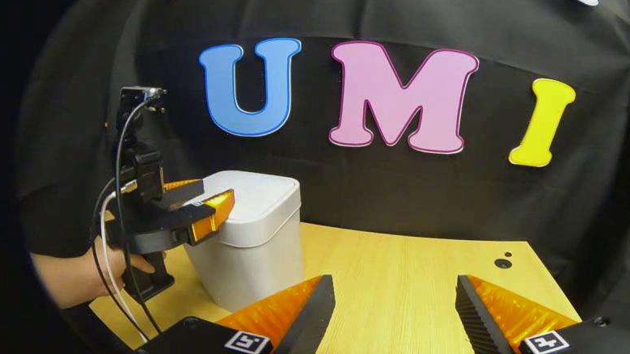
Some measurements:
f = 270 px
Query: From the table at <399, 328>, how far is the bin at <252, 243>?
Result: 0.360 m
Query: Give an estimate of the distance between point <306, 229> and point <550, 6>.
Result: 1.171 m
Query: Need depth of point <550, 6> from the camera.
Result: 0.346 m
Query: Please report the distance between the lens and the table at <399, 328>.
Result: 0.429 m
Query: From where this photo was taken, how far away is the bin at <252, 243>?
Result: 0.366 m
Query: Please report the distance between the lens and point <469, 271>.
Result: 0.588 m
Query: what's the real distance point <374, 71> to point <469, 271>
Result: 0.683 m
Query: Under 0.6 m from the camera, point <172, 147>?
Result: No
